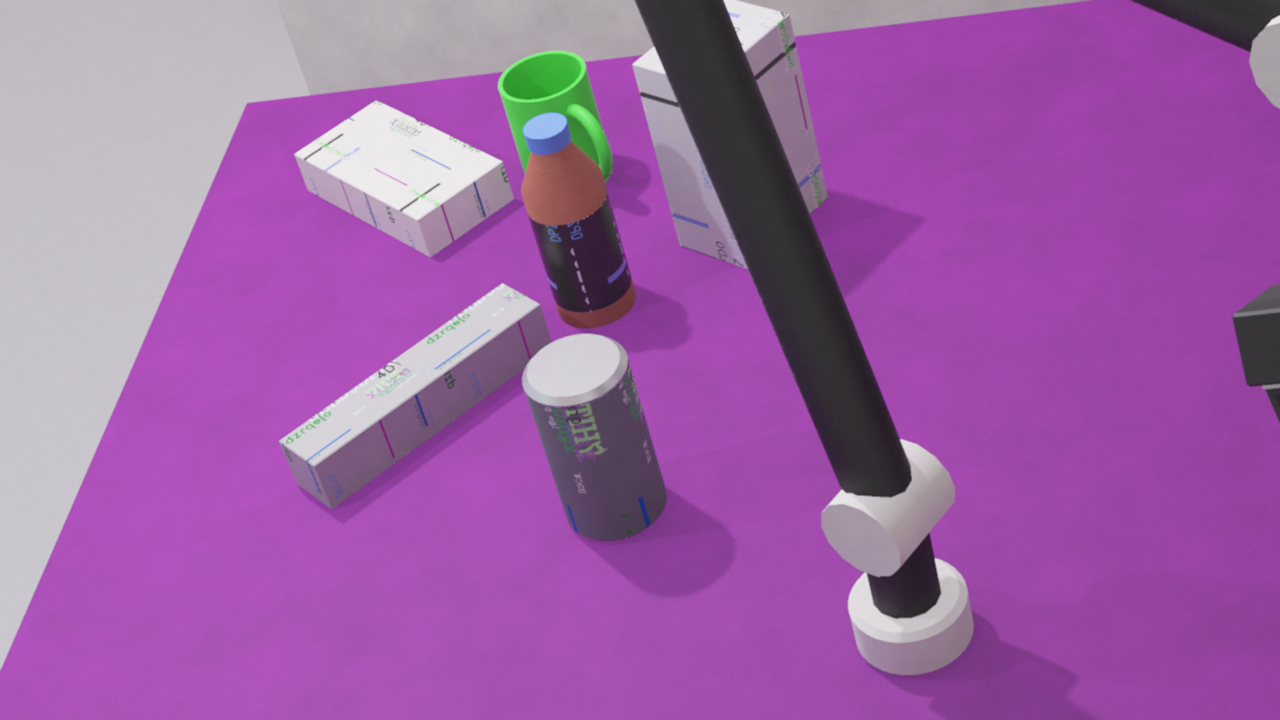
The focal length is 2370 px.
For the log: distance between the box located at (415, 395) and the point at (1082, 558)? Around 0.46 metres
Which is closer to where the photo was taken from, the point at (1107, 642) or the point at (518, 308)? The point at (1107, 642)
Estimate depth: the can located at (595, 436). Around 1.43 metres
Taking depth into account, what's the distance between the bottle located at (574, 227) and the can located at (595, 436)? Around 0.22 metres
